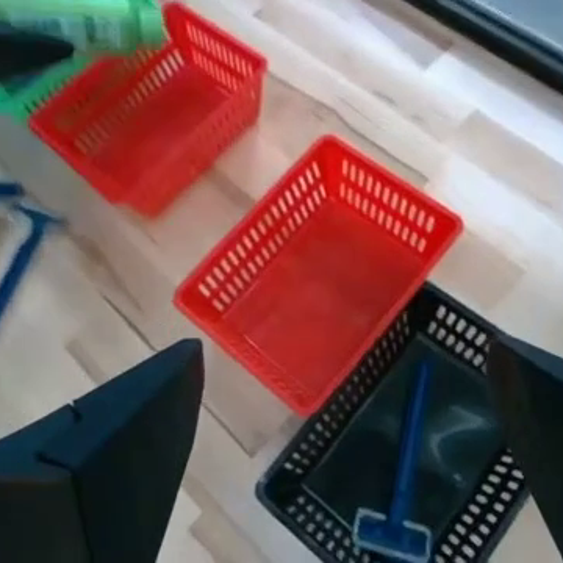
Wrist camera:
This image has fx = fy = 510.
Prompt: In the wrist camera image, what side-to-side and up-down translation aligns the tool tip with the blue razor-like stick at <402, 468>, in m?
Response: Right: 0.045 m; down: 0.156 m.

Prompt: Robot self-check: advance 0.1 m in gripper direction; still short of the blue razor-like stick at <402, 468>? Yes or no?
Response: Yes.

